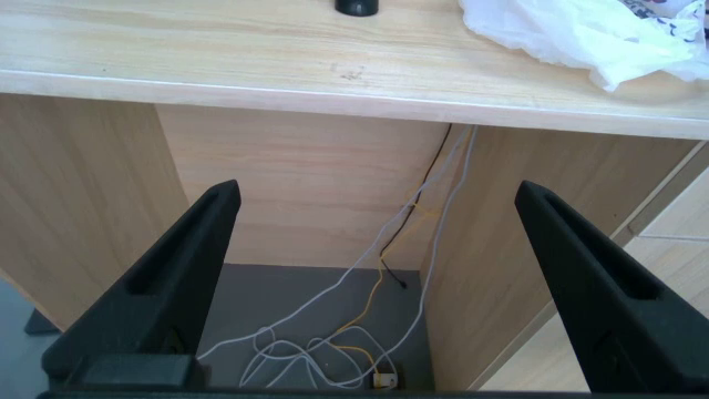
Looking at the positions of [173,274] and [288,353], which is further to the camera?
[288,353]

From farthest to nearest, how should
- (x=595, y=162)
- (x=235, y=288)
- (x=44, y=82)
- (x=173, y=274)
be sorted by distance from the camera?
(x=235, y=288) → (x=595, y=162) → (x=44, y=82) → (x=173, y=274)

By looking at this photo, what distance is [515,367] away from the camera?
0.698 meters

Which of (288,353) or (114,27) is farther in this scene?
(288,353)

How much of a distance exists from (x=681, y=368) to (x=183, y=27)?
39.6cm

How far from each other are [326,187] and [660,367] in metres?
0.946

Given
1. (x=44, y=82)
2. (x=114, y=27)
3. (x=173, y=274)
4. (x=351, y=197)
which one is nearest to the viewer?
(x=173, y=274)

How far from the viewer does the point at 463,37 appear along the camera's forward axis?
1.258ft

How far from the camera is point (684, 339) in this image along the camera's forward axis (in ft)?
0.238

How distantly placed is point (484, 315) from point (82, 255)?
760mm

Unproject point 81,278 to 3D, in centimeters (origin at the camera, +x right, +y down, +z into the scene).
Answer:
(-44.8, 11.6, 60.4)

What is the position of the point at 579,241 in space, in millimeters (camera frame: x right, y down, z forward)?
(63, 9, 102)

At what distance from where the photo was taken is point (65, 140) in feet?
1.858

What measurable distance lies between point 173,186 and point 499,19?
84.5 cm

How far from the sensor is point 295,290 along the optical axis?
1208 millimetres

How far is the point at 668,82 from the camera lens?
327 millimetres

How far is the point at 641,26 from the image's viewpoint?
344mm

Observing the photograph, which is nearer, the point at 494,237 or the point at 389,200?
the point at 494,237

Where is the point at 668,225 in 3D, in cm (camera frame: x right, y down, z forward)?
(33.6, 1.8, 39.0)

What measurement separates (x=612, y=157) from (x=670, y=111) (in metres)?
0.170

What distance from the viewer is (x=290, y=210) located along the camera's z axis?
41.93 inches

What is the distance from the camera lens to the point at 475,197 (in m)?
0.838

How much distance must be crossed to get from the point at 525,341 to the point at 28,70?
714 millimetres
